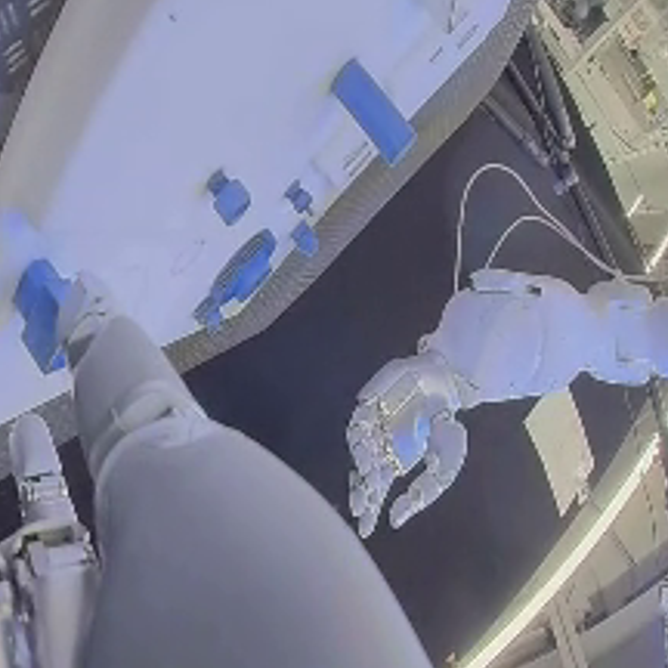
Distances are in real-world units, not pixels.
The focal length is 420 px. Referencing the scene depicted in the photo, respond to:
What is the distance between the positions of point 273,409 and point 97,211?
104.7 cm

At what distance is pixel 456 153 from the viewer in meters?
0.94

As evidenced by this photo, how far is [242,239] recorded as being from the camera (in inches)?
11.47

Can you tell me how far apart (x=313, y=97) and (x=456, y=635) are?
136.1cm

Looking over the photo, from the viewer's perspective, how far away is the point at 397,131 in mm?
177

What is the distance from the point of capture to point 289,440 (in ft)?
3.70

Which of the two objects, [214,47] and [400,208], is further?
[400,208]

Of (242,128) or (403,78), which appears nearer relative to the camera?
(242,128)

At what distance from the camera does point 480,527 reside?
1.24 metres

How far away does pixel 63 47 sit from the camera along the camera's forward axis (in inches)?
2.99

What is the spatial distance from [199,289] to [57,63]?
0.22 m

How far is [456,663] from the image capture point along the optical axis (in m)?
1.17

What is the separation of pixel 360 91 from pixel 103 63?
0.12 metres

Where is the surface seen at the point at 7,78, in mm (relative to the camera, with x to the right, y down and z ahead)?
(-65, -53, 72)

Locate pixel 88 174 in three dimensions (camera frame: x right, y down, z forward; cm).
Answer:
(-5.7, -3.5, 9.2)

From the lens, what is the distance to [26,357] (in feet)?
0.47

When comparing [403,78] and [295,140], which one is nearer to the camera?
[295,140]

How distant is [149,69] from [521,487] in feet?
4.61

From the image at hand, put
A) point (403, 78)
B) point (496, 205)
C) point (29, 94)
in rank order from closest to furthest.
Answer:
point (29, 94) → point (403, 78) → point (496, 205)

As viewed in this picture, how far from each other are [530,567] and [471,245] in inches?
32.82

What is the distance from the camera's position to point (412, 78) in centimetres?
30.0

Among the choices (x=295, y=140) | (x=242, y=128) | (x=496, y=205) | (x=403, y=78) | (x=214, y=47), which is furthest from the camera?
(x=496, y=205)

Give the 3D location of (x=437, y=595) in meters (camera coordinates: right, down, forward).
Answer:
(0.353, 0.593, 1.193)
